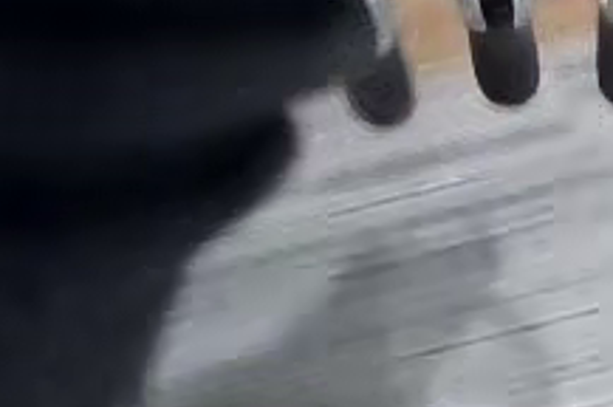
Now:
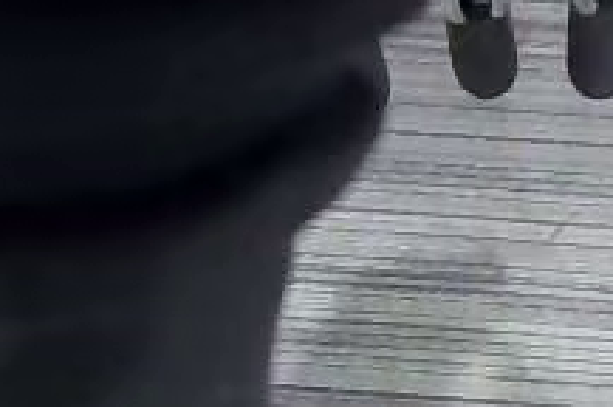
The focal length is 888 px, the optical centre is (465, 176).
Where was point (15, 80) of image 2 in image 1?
on the gripper
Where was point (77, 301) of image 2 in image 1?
on the gripper
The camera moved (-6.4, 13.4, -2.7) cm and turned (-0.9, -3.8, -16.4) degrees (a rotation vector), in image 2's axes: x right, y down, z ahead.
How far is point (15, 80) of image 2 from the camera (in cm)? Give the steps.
Same point in image 1: it moves with the camera, so can't triangulate
Depth: about 5.1 cm
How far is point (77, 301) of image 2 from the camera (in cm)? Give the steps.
Same point in image 1: it moves with the camera, so can't triangulate
Depth: about 5.7 cm
